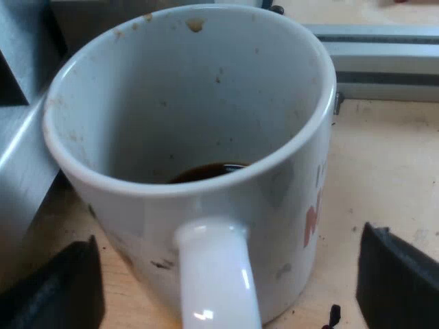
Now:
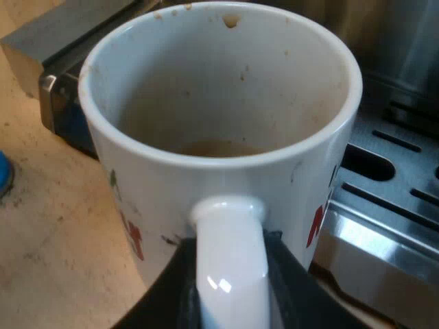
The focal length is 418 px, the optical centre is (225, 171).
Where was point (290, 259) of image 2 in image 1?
on the gripper
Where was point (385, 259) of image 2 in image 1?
out of view
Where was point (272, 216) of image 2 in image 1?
moved
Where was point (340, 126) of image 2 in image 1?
moved
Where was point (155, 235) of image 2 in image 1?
moved
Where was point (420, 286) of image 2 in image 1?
out of view
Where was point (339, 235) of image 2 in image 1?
out of view
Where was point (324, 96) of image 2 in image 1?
moved
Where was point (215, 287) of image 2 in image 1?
moved
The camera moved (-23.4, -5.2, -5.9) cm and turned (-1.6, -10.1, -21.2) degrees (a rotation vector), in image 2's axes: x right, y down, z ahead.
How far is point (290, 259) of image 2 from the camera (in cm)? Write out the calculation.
In image 1: it moves with the camera, so can't triangulate
Estimated depth ≈ 9.0 cm
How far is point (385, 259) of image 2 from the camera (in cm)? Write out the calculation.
In image 1: out of view, so can't triangulate
Estimated depth ≈ 21.1 cm
